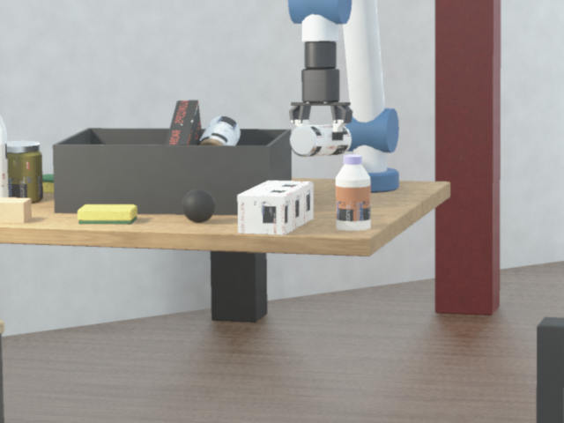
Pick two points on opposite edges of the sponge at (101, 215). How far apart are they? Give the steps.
True size ≈ 9.6 cm
Edge pixels: (78, 215), (136, 215)
Apparent size = 136 - 78 = 58 px
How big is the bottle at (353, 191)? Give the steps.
True size ≈ 12.3 cm
Edge pixels: (353, 155), (353, 230)
Apparent size = 230 - 155 = 75 px
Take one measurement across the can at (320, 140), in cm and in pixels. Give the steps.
True size ≈ 5.1 cm
Edge pixels: (320, 125), (321, 155)
Apparent size = sqrt((321 - 320)^2 + (155 - 125)^2) = 30 px
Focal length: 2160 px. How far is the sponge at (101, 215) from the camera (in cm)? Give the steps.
Depth = focal length * true size / apparent size = 2160 * 9.6 / 58 = 357.5 cm
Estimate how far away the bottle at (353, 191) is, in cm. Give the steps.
Depth = focal length * true size / apparent size = 2160 * 12.3 / 75 = 354.2 cm
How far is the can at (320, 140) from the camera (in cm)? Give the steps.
Depth = focal length * true size / apparent size = 2160 * 5.1 / 30 = 367.2 cm
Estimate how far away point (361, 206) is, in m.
3.54
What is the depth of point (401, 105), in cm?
762.8
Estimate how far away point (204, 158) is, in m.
3.71
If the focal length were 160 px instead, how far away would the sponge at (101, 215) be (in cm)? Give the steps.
Depth = focal length * true size / apparent size = 160 * 9.6 / 58 = 26.5 cm
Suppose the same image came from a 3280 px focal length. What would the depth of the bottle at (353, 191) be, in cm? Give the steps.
Depth = focal length * true size / apparent size = 3280 * 12.3 / 75 = 537.9 cm
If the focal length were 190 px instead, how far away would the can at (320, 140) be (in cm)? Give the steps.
Depth = focal length * true size / apparent size = 190 * 5.1 / 30 = 32.3 cm
